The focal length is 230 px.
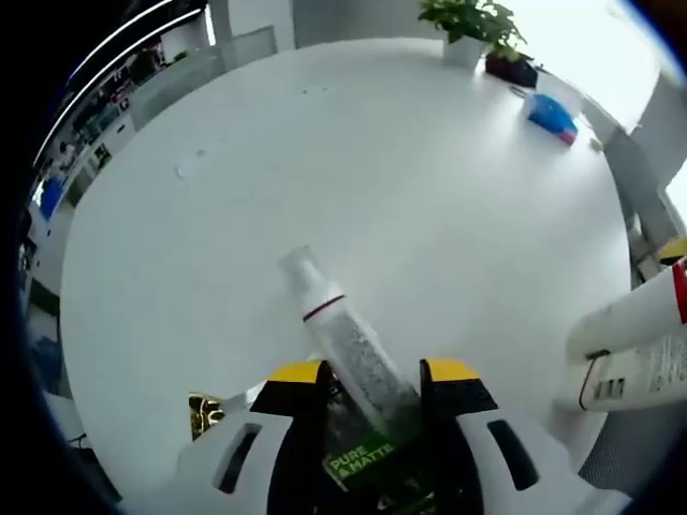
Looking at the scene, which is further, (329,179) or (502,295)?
(329,179)

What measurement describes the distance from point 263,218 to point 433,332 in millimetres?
159

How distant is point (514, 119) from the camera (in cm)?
31.0

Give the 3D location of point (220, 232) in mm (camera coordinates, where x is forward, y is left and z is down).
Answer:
(169, 128, -27)

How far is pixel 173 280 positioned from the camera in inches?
5.77

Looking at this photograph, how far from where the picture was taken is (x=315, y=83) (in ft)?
1.044

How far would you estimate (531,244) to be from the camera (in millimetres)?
176

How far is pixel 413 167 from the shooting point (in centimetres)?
20.8

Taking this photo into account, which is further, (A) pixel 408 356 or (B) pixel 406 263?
(B) pixel 406 263

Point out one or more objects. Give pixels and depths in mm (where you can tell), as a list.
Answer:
- blue packet (555,116)
- green-labelled tube (348,365): 104 mm
- red band (682,290)
- potted plant (467,21)
- round white table (408,182): 198 mm

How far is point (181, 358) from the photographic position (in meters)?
0.120

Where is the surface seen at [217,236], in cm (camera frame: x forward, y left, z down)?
(16.7, 13.0, -2.4)

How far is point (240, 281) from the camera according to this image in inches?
5.94

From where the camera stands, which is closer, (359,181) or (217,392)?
(217,392)

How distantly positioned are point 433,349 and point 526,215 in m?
0.174

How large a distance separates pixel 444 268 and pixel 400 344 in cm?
6.5

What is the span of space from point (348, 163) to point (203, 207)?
0.154 m

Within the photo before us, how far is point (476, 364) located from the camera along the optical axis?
0.131m
